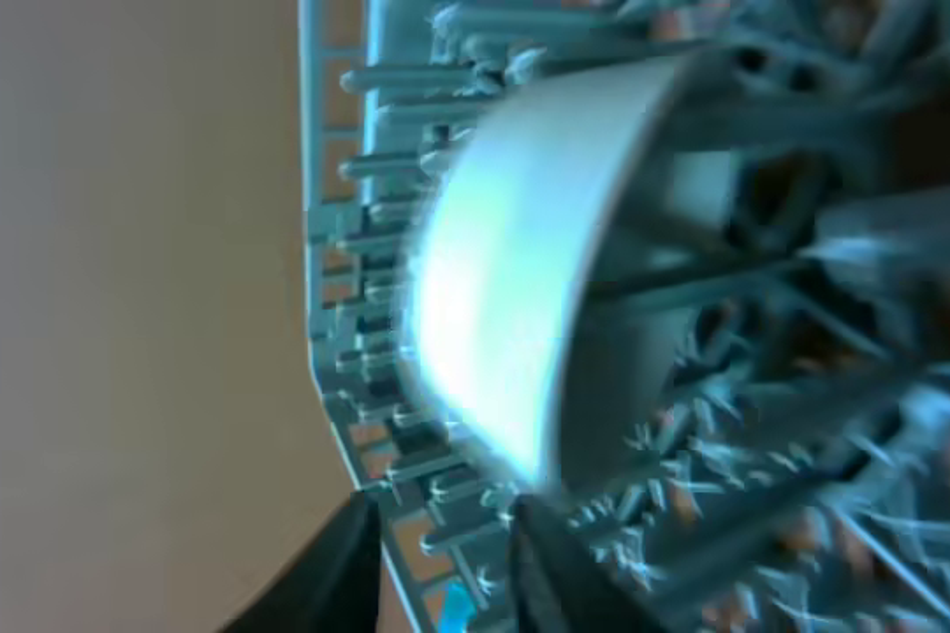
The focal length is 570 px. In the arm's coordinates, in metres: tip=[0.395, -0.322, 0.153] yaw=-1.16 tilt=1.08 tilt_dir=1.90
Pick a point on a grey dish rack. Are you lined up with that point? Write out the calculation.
Grey dish rack: pixel (361, 352)
Where the gripper would land if lowered straight down: (906, 353)
Offset right in the picture ≈ -0.359 m
Offset up in the picture ≈ -0.135 m
Picture right, in the arm's axes = (cos(yaw), sin(yaw)) = (cos(-1.16), sin(-1.16)) = (0.399, -0.917)
Picture up, in the arm's axes = (-sin(yaw), cos(yaw)) = (0.917, 0.399)
Move = offset right * picture right + offset up * picture up = -0.359 * (0.399, -0.917) + (-0.135) * (0.917, 0.399) = (-0.267, 0.275) m
Goal = tip + move = (0.395, -0.322) + (-0.267, 0.275) = (0.128, -0.047) m
Distance to move = sqrt((-0.267)^2 + 0.275^2) = 0.383 m
Lined up (within 0.02 m)? 0.383 >= 0.02, so no
